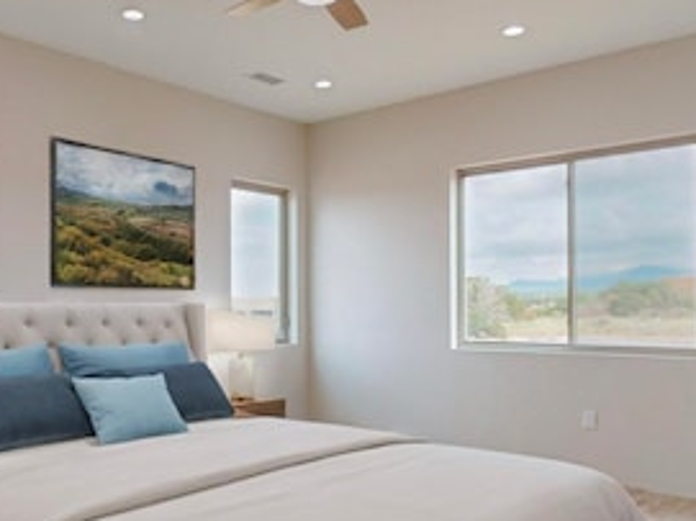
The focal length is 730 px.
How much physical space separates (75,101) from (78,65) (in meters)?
0.23

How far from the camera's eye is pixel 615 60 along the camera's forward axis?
4777 mm

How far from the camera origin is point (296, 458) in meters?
2.84

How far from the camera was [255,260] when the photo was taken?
5.99 metres

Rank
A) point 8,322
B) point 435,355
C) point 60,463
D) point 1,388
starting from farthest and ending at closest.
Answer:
point 435,355, point 8,322, point 1,388, point 60,463

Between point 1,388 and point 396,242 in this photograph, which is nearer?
point 1,388

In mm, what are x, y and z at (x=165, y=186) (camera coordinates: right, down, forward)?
(-1288, -510, 5142)

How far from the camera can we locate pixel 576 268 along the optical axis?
5.01 m

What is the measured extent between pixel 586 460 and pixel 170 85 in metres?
3.85

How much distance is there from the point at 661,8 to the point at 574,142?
3.49 ft

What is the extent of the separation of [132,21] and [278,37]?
827 mm

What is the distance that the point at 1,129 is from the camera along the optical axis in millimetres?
4258

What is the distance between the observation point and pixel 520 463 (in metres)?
2.87

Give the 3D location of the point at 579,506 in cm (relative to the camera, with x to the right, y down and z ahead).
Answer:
(81, 87, 253)

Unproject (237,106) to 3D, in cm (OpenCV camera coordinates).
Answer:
(-87, -118, 575)

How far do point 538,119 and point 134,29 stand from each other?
106 inches

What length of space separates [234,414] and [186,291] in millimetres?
1293

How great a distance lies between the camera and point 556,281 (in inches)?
201

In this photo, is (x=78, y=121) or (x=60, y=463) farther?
(x=78, y=121)

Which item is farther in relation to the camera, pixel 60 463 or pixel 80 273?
pixel 80 273

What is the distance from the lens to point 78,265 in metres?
4.59

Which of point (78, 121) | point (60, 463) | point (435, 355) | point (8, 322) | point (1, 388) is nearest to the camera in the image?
point (60, 463)

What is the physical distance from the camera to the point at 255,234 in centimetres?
602
